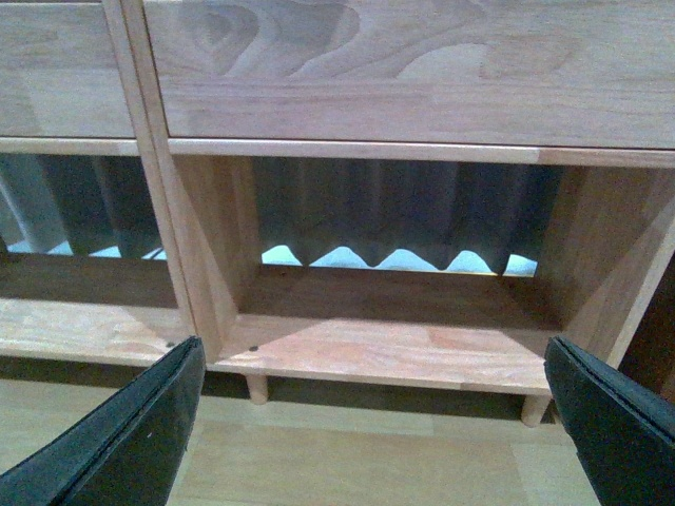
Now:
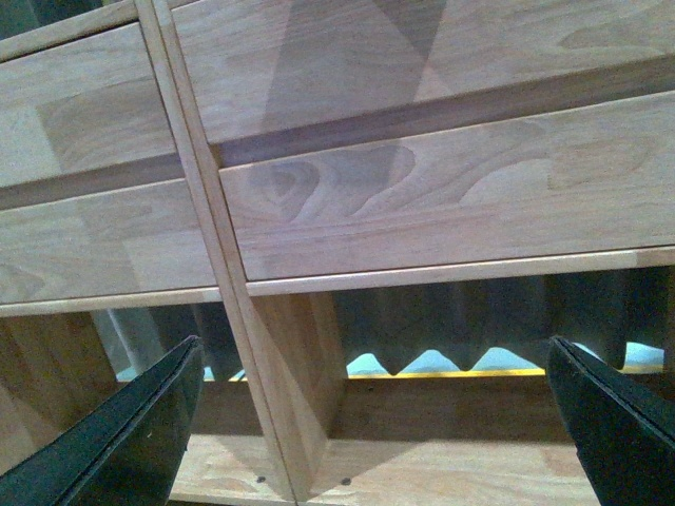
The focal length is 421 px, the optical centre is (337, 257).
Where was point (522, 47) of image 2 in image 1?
out of view
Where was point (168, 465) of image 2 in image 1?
on the gripper
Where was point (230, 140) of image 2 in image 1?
out of view
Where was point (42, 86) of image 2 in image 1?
out of view
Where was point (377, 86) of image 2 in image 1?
out of view
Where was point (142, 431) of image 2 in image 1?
on the gripper
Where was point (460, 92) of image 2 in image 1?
out of view
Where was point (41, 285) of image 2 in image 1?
out of view
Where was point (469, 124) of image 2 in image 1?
out of view
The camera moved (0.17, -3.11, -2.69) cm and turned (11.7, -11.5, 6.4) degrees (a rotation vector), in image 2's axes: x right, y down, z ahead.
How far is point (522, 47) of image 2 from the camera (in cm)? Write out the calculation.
In image 1: out of view, so can't triangulate
Depth ≈ 33.5 cm
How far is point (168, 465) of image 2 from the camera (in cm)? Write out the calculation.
In image 1: it moves with the camera, so can't triangulate
Depth ≈ 8.4 cm
